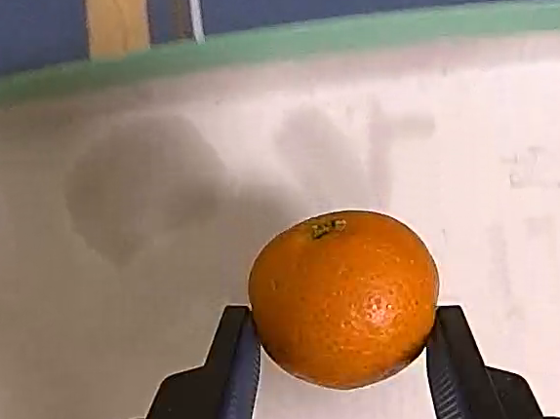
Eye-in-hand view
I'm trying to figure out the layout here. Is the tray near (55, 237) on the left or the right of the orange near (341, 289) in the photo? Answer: left
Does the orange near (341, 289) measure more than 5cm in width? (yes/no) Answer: no
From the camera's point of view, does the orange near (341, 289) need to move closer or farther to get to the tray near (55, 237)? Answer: farther
